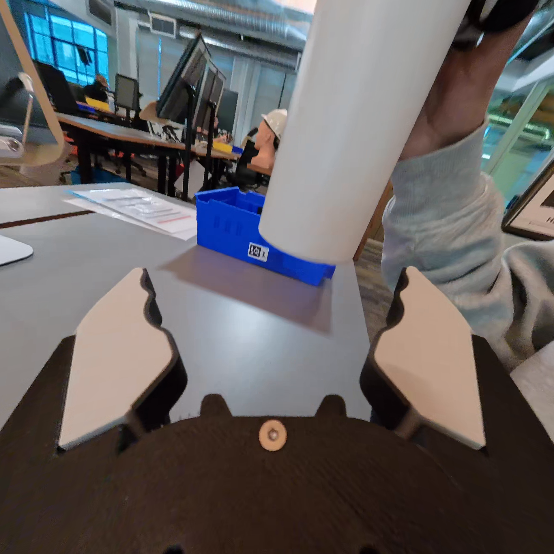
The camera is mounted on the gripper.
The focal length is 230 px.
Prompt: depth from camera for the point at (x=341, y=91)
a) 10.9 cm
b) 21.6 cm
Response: a

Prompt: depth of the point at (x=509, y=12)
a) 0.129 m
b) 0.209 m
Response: a

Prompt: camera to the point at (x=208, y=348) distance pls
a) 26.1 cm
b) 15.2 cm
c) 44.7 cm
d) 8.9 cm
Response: a

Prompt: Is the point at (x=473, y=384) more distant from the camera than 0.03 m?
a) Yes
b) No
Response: a

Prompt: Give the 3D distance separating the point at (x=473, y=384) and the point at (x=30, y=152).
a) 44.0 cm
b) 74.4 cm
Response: a

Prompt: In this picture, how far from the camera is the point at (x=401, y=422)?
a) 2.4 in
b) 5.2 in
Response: a

